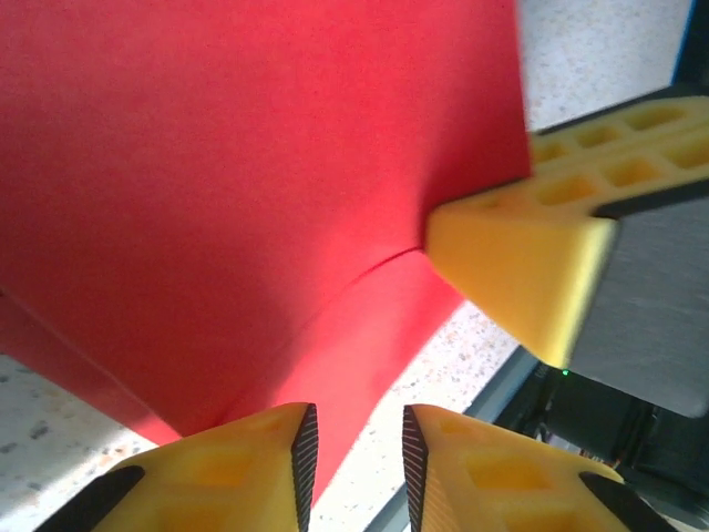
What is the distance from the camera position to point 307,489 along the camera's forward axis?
8.3cm

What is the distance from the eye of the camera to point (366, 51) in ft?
0.244

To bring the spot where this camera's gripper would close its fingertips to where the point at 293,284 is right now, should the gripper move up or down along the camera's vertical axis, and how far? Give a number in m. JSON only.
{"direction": "up", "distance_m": 0.030}

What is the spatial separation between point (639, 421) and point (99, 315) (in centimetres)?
35.8

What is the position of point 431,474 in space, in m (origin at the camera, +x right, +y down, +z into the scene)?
(0.011, 0.031, 0.064)

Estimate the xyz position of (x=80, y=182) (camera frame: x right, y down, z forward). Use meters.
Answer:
(-0.041, -0.012, 0.063)

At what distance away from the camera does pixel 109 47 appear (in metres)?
0.059

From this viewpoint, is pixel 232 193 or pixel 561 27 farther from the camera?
pixel 561 27

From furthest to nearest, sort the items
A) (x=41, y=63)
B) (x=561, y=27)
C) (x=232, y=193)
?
(x=561, y=27), (x=232, y=193), (x=41, y=63)

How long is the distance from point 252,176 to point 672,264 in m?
0.074

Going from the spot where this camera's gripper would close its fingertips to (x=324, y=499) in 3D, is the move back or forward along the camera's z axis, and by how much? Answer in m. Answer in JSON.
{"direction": "forward", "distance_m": 0.069}

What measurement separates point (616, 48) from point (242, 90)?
289 millimetres

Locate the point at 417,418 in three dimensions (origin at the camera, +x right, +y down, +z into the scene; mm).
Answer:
(12, 28, 79)

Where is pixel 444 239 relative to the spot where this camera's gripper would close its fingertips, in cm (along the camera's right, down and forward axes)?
(1.9, -4.0, 0.6)

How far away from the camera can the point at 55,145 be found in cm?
6.0

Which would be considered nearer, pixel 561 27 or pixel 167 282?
pixel 167 282

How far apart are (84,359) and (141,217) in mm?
28

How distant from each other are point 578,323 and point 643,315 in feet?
0.036

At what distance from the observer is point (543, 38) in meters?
0.187

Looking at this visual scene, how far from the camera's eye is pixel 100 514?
52mm

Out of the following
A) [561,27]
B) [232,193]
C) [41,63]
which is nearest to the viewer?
[41,63]

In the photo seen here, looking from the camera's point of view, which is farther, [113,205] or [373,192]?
[373,192]

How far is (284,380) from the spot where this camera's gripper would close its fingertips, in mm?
23

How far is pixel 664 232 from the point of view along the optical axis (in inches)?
2.75

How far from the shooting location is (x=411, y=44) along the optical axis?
0.076 meters

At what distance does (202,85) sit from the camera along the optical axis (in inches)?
2.67

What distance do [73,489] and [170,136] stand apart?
75 millimetres
